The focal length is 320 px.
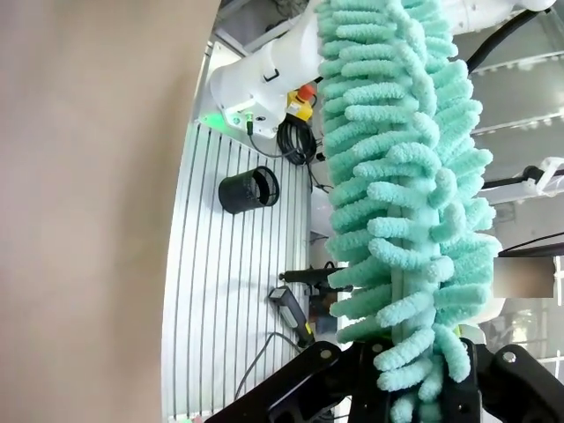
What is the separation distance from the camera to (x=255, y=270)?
0.652 metres

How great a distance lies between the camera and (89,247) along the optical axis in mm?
270

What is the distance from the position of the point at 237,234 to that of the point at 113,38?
0.425 meters

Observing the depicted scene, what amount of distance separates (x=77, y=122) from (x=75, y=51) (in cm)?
8.2

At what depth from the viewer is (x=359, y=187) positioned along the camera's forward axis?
11.7 centimetres

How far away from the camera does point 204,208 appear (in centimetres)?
55.8

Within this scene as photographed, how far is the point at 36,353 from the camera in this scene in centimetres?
20.7

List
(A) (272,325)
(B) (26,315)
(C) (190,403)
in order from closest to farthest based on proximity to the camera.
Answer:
(B) (26,315) < (C) (190,403) < (A) (272,325)

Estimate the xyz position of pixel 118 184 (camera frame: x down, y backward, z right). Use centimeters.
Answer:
(-4.6, -30.1, -17.9)

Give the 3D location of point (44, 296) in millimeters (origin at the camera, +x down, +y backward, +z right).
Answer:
(62, -224, -221)

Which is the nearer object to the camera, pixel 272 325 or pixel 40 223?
pixel 40 223

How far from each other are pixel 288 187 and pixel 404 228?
2.397ft

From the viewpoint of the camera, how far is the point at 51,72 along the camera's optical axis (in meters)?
0.222

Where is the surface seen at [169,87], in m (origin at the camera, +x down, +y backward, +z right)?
(-0.180, -0.362, -0.153)

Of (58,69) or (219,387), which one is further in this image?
(219,387)

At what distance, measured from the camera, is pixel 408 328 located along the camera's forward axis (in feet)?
0.327

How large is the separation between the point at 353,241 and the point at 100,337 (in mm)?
279

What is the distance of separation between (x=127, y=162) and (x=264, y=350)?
472 millimetres

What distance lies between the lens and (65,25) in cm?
22.4

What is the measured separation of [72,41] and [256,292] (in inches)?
21.55

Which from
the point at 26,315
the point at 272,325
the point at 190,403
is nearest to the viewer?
the point at 26,315

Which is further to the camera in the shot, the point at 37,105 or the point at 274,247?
the point at 274,247

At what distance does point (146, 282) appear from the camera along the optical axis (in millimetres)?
321
